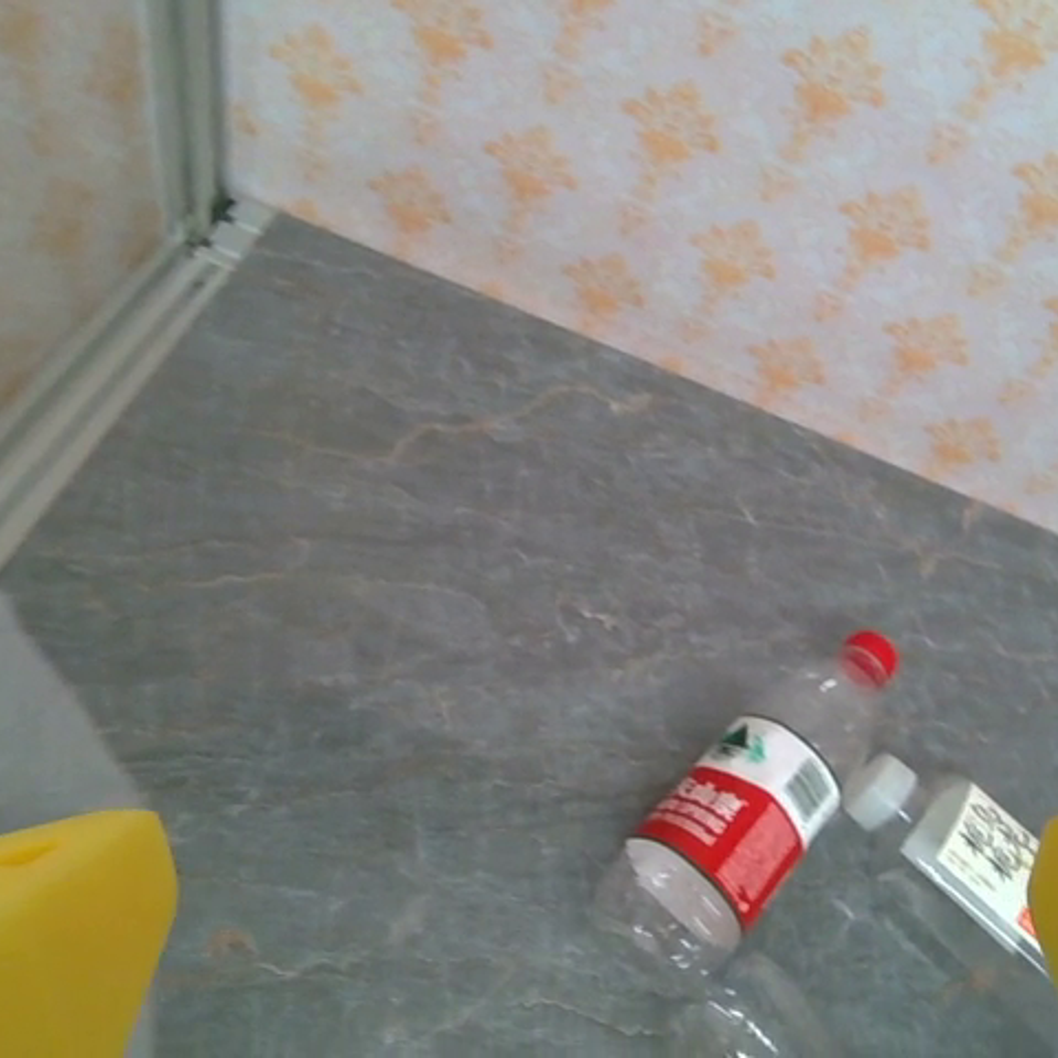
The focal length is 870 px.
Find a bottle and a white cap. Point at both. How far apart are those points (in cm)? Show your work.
Bottle: pixel (691, 882), depth: about 38.0 cm
White cap: pixel (887, 781), depth: about 45.4 cm
Offset in the image plane: about 11.4 cm
Depth offset = 45.4 - 38.0 = 7.4 cm
Total distance = sqrt(offset in the image plane^2 + depth offset^2) = sqrt(11.4^2 + 7.4^2) = 13.6 cm
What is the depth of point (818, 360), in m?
0.606
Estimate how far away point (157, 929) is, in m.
0.092
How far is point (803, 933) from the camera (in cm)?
44.0
